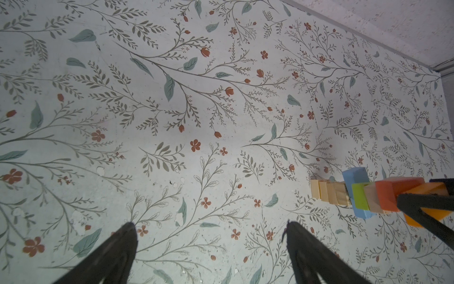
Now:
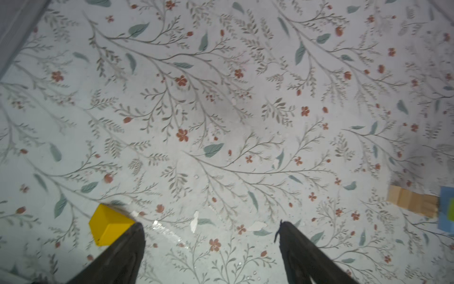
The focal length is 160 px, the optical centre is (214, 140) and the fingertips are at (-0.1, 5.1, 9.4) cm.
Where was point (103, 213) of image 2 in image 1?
out of view
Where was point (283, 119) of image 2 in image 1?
[173, 165]
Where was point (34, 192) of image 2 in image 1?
out of view
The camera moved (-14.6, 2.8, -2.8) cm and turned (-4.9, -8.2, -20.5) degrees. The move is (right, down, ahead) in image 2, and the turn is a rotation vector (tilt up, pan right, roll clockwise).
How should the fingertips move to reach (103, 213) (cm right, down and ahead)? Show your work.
Match in image 1: out of view, so can't triangulate
Depth by eye ≈ 20.8 cm
Right of the camera ≈ -14.4 cm
Down from the camera ≈ 8.9 cm
From the fingertips = (right, down, depth) − fingertips = (-14.4, 8.9, 20.8) − (-0.1, 5.1, 9.4) = (-14.3, 3.8, 11.4) cm
Would closing now pinch that exact spot? no
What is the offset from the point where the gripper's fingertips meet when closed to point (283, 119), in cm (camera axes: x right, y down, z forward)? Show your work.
Match in image 1: (173, 165)
Lens distortion: small
Without the rotation = (173, 165) rotated by (4.9, 8.2, 20.5) degrees = (193, 140)
Parallax in x = 193 − 283 = -90 px
Pixels from centre = 193 − 214 = -21 px
Depth = (focal length × move right − pixels from centre × move ahead) / parallax = (160 × (-14.6) − (-21) × (-2.8)) / (-90) = (-2336 − 58.8) / (-90) = -2394.8 / (-90) = 26.6 cm
Right of the camera ≈ 11.6 cm
Down from the camera ≈ -3.2 cm
From the fingertips = (right, down, depth) − fingertips = (11.6, -3.2, 26.6) − (-0.1, 5.1, 9.4) = (11.7, -8.3, 17.2) cm
Would closing now pinch that exact spot? no
